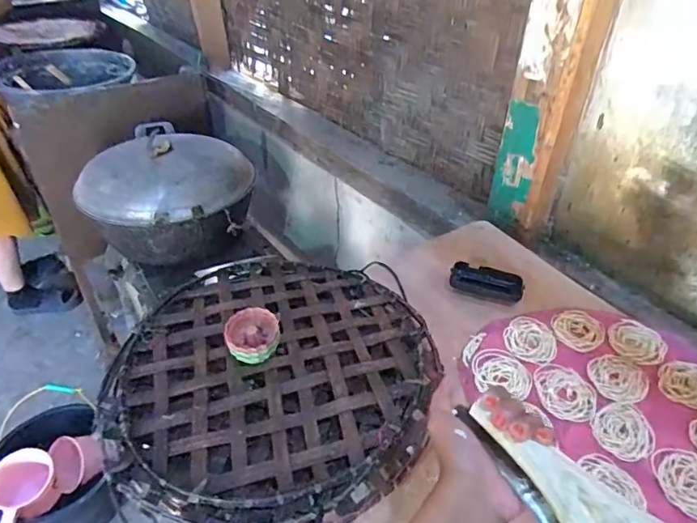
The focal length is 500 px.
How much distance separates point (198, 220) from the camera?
1.241m

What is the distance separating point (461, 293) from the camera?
750 millimetres

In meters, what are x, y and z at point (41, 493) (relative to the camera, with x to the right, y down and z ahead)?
(-0.780, 0.591, 1.289)

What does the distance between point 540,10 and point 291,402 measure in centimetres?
68.0

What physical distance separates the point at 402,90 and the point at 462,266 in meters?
0.625

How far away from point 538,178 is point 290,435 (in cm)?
62.3

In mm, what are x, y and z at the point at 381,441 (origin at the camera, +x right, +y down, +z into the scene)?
(36, 192, 526)

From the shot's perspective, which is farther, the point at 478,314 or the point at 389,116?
the point at 389,116

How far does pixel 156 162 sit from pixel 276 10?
65.3cm

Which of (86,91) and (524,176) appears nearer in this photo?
(524,176)

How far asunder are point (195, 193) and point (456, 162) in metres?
0.644

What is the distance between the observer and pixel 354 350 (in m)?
0.623

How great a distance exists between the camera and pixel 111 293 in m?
1.515

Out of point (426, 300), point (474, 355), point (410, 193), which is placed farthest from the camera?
point (410, 193)

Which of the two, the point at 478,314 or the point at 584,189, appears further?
the point at 584,189

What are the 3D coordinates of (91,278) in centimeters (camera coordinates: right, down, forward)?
(-78.5, 5.1, 154.6)

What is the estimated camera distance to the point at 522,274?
0.770 metres

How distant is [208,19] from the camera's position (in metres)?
1.746

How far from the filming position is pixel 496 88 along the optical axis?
3.264 ft

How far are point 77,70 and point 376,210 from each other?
1317 mm

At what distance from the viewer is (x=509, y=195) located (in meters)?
0.946

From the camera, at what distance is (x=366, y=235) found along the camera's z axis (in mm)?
1338

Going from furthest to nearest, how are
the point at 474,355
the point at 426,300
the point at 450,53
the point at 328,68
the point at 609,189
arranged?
the point at 328,68 > the point at 450,53 > the point at 609,189 > the point at 426,300 > the point at 474,355
